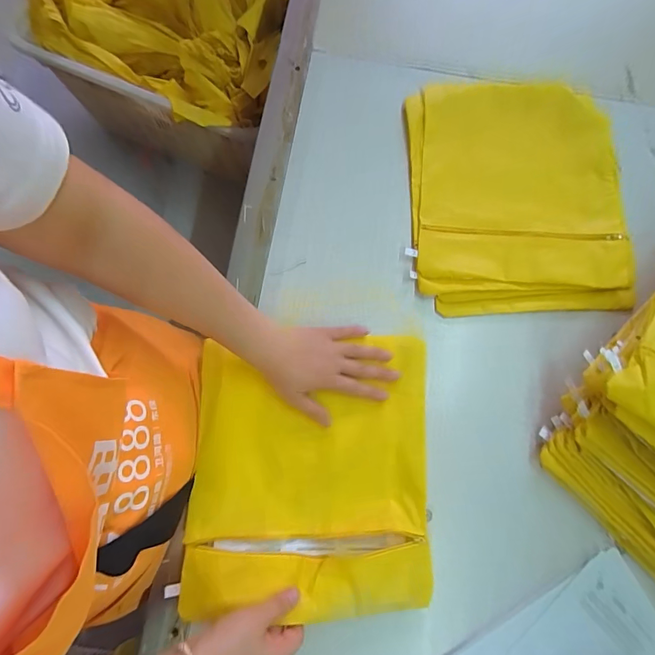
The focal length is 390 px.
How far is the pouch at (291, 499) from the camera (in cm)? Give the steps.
Opposite edges: (369, 336), (369, 614)
Actual span: about 31.1 cm
Span in the image = 614 - 336 = 278 px
Distance = focal length * actual span / span in the image = 390 * 31.1 / 278 = 43.6 cm
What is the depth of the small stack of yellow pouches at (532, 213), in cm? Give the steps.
Opposite edges: (519, 82), (519, 313)
Actual span: about 31.0 cm
Span in the image = 313 - 82 = 231 px
Distance = focal length * actual span / span in the image = 390 * 31.0 / 231 = 52.3 cm
